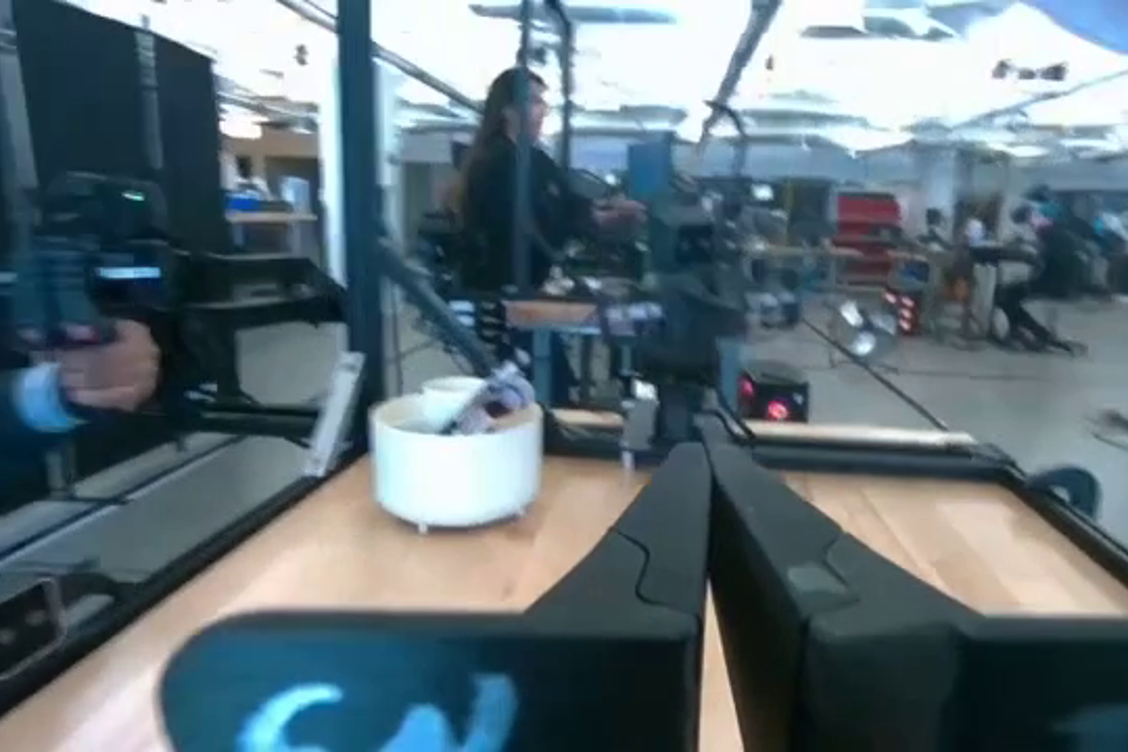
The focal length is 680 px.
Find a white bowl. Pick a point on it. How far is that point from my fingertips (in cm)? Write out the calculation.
Where the fingertips would meet: at (698, 493), depth ~ 10.9 cm
White bowl: at (452, 481), depth ~ 55.6 cm
Forward = object depth - fingertip depth = 55.6 - 10.9 = 44.7 cm
Right of the fingertips ~ -15.7 cm
Down from the fingertips ~ 6.6 cm
Distance = sqrt(forward**2 + right**2 + down**2) = sqrt(44.7**2 + (-15.7)**2 + 6.6**2) = 47.8 cm
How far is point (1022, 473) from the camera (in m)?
0.731
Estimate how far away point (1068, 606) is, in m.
0.507
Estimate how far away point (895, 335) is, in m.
4.740
